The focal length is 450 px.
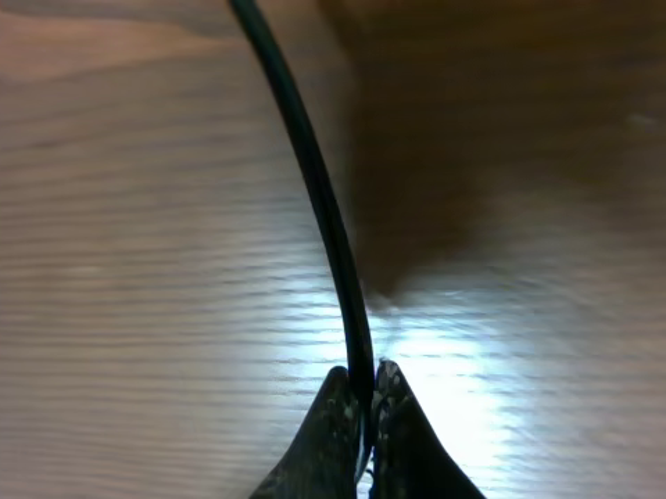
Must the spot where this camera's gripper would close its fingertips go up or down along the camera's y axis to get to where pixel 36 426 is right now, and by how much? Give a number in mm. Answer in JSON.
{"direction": "down", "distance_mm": 26}

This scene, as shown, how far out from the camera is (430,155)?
0.10 m

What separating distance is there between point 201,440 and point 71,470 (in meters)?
0.06

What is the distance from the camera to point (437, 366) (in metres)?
0.12

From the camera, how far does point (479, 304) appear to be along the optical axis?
11.0cm

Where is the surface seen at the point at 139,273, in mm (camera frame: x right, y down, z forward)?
(-55, 7, 130)

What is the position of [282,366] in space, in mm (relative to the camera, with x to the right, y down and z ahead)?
(-14, 33, 128)

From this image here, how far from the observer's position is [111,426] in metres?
0.15

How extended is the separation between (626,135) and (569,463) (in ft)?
0.28

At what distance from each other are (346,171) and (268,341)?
5.3cm

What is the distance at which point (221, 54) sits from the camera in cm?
10.6

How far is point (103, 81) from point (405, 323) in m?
0.10

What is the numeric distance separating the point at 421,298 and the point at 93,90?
9.9cm

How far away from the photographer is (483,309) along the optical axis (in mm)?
110

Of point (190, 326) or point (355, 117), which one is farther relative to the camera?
point (190, 326)

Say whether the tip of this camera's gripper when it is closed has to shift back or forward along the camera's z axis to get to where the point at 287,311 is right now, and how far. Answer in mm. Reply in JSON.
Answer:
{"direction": "forward", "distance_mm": 28}

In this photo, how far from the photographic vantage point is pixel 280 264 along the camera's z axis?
0.12 m

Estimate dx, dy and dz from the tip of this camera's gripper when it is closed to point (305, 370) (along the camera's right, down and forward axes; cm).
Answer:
(-1.1, 0.0, 3.2)

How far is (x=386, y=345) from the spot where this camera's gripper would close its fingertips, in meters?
0.03

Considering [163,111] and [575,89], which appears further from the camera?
[163,111]

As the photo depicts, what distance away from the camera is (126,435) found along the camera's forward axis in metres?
0.15

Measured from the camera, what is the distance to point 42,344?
5.75 inches

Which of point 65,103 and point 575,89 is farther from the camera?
point 65,103

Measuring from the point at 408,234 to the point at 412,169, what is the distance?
1.6 cm

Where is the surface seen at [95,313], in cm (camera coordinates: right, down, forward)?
(-7.1, 1.9, 13.8)
